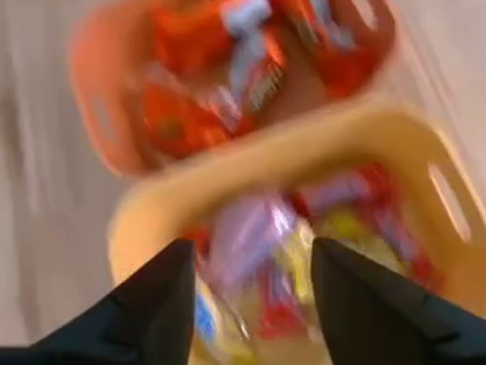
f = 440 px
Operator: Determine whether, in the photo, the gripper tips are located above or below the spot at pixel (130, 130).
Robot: The gripper tips appear below the spot at pixel (130, 130) in the photo.
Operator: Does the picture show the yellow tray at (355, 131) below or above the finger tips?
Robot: In the picture, the yellow tray at (355, 131) is above the finger tips.
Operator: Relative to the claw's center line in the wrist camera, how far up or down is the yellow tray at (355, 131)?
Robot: Moving 0.003 m up aligns it.
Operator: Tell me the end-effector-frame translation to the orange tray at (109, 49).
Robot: Roughly 0.073 m to the left, 0.036 m up and 0.172 m forward.
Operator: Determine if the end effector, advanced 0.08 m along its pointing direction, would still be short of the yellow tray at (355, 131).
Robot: Yep.
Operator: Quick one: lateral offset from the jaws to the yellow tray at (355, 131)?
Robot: 0.055 m to the right to line up with the yellow tray at (355, 131).
